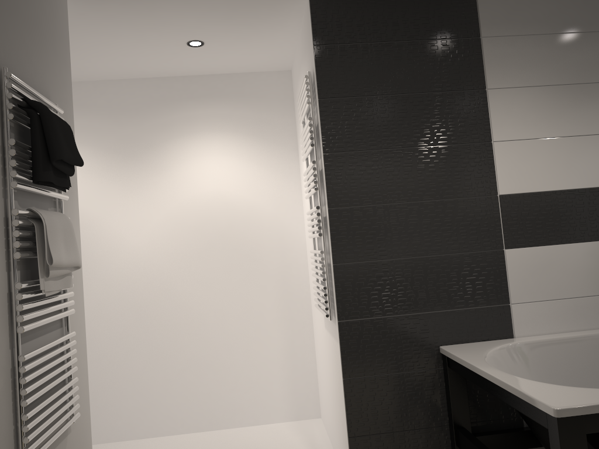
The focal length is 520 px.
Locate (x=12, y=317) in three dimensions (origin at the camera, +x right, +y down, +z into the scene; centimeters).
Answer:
(-91, 35, 164)

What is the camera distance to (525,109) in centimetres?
273

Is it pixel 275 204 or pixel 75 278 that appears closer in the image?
pixel 75 278

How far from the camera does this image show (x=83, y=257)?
3621 mm

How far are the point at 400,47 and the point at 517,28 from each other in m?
0.65

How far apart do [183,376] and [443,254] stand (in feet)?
6.76

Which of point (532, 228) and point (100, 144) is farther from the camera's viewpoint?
point (100, 144)

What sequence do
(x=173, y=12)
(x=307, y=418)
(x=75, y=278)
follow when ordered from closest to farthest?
(x=75, y=278)
(x=173, y=12)
(x=307, y=418)

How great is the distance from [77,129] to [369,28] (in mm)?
2217

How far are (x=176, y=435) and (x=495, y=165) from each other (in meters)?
2.74

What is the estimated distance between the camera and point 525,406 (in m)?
1.80

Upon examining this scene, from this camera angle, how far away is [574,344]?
2.56m

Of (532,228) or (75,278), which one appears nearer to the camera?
(75,278)

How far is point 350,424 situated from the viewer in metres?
2.52

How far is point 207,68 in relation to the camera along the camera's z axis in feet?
12.0

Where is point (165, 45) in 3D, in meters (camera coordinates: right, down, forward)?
(-0.83, -1.00, 3.21)

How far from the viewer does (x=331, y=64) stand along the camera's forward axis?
2651 mm

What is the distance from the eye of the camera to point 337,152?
103 inches

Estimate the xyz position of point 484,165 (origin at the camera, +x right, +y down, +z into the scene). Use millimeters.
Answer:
(955, -219, 2682)

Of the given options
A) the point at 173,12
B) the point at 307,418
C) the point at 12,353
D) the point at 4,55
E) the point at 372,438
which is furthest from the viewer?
the point at 307,418

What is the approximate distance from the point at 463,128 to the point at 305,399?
7.18ft

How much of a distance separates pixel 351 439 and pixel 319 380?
1.08 metres

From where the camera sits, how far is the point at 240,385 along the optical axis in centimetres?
365
